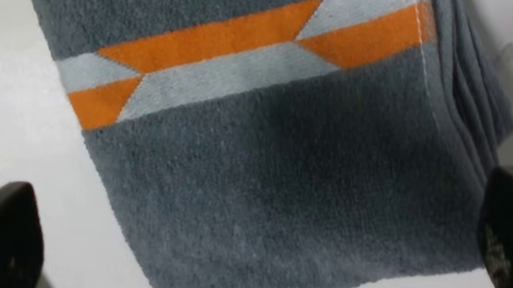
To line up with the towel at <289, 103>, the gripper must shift right.
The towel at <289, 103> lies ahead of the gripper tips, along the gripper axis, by 7.8 cm.
